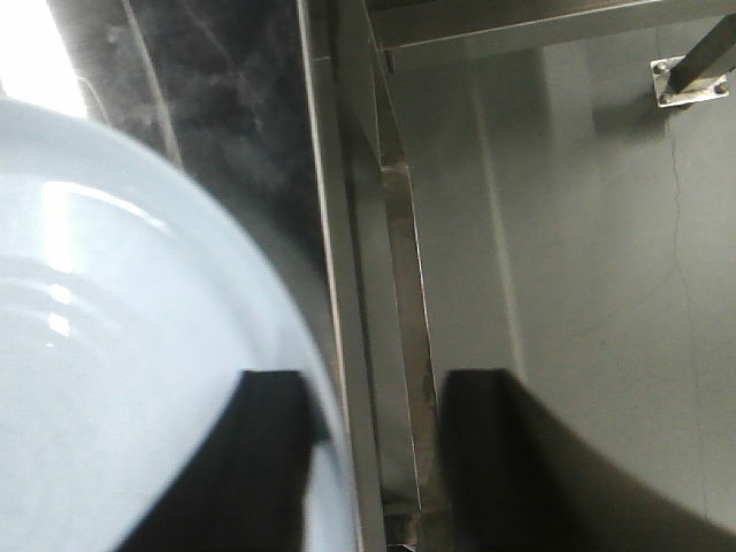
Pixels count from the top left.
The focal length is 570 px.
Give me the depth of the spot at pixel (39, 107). Around 146 mm.
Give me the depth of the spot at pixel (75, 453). Around 145 mm.
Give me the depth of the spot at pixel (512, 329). Around 895 mm.
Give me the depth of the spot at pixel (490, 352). Around 895 mm.
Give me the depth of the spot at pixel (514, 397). Around 103 mm.
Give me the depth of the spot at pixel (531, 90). Around 925 mm.
